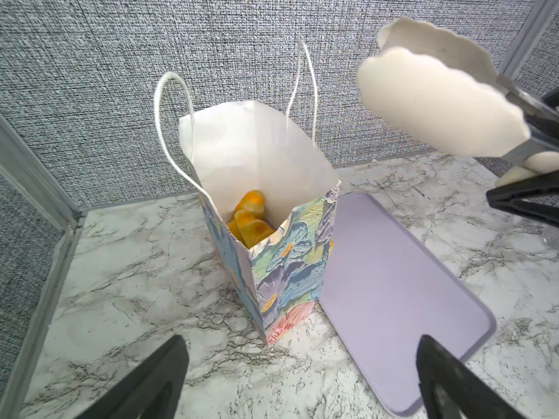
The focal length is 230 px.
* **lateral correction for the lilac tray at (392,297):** Right
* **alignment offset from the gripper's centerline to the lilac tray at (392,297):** Right by 179 mm, down by 238 mm
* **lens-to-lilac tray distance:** 438 mm
